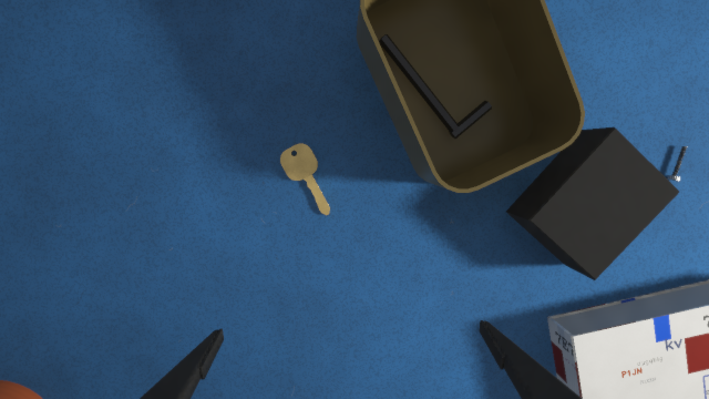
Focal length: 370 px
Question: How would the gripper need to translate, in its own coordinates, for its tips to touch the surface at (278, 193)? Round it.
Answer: Roughly 2 inches to the left, 1 inch up and 5 inches forward.

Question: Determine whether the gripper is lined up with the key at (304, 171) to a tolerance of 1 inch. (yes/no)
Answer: No

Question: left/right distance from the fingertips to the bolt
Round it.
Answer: Just about 9 inches to the right.

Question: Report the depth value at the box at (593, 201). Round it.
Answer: Depth: 9 inches.

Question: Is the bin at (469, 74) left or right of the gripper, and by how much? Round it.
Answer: Approximately 3 inches to the right.

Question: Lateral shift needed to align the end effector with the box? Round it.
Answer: About 6 inches to the right, I think.

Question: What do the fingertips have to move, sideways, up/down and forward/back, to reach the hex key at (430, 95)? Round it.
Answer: 2 inches to the right, 4 inches up and 5 inches forward in the hand's frame.

